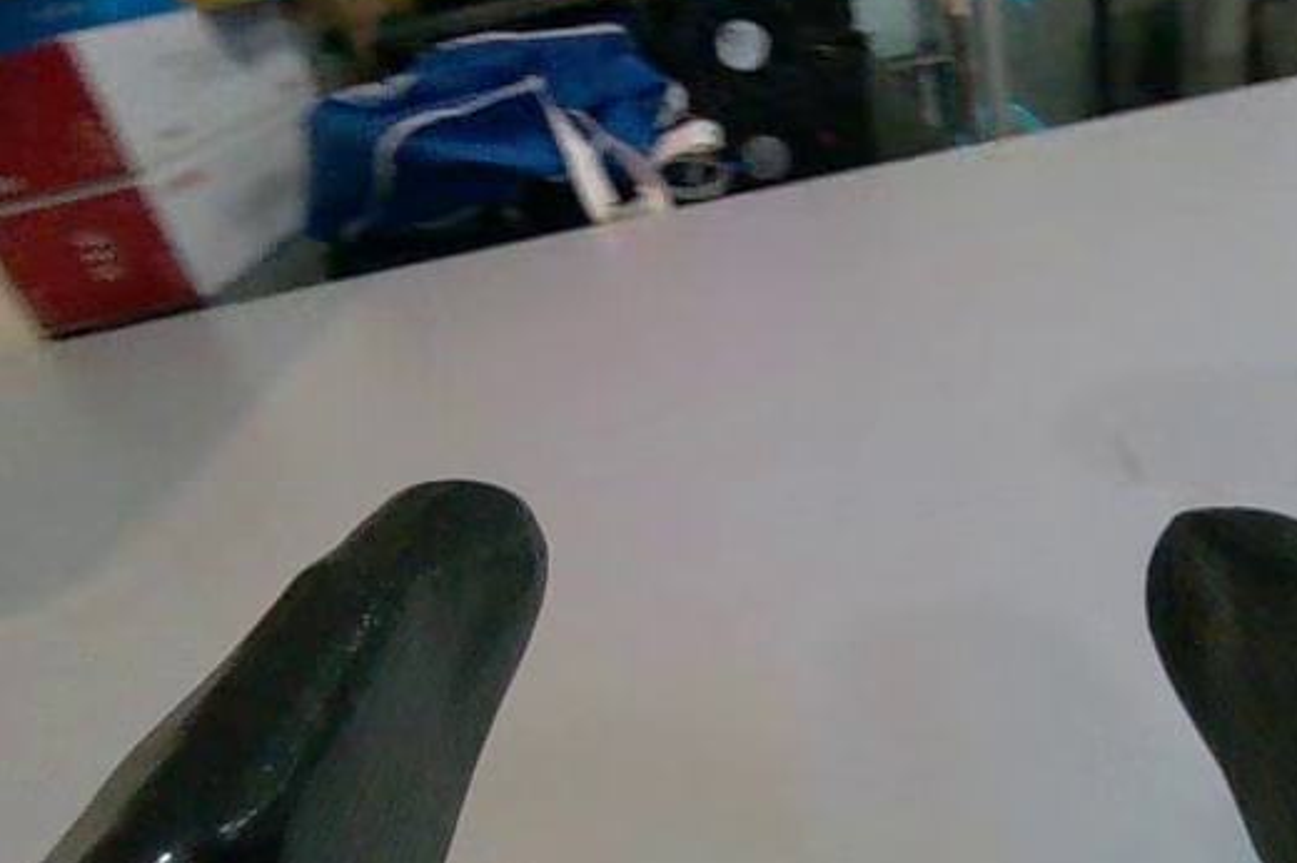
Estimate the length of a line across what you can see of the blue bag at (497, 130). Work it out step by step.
Actual size ≈ 32.4 cm
Edges: (313, 146), (681, 116)
Size in pixels = sqrt((681 - 313)^2 + (146 - 116)^2) = 369 px
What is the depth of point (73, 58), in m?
0.752
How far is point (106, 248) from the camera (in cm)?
81.5
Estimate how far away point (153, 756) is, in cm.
6.1
